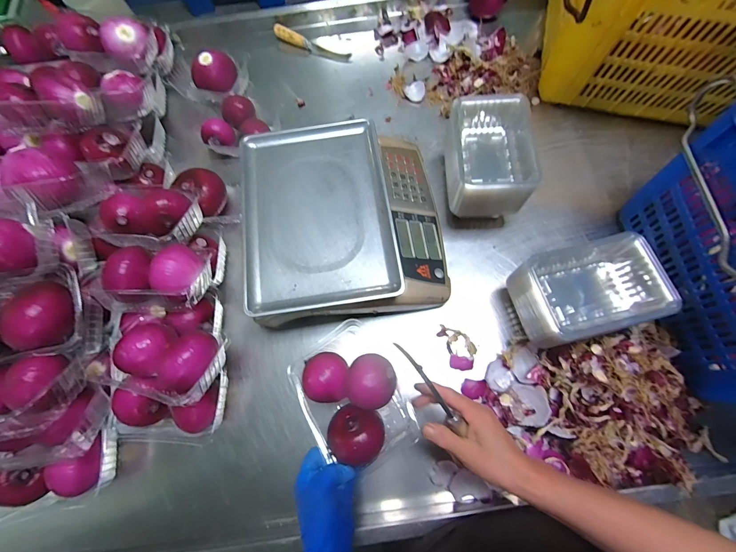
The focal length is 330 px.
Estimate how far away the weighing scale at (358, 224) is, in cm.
58.4
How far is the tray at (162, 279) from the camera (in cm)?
52.7
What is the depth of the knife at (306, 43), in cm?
77.6
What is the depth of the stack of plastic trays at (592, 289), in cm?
50.1
